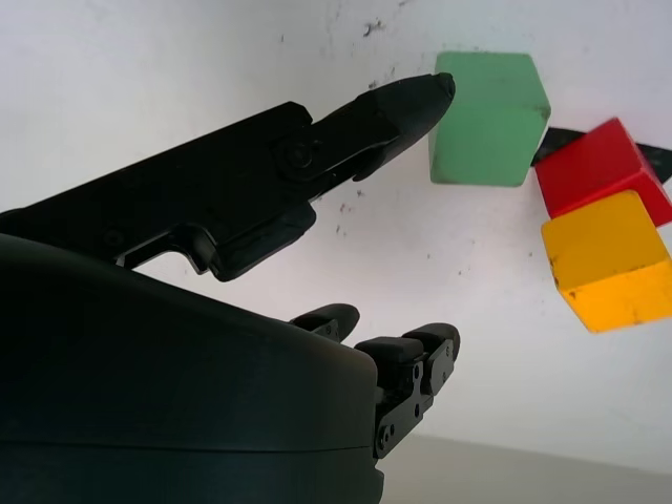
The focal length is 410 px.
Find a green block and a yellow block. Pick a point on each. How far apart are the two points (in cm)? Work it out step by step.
Green block: at (484, 142), depth ≈ 19.6 cm
Yellow block: at (605, 247), depth ≈ 19.4 cm
Gap in the image plane ≈ 7.6 cm
Depth gap = 19.6 − 19.4 = 0.2 cm
Straight-line distance = √(gap in the image plane² + depth gap²) = √(7.6² + 0.2²) = 7.6 cm
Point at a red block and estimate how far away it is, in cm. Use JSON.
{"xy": [601, 165], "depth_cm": 21.5}
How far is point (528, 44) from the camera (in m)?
0.202
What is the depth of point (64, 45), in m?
0.232
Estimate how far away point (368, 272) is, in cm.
36.3
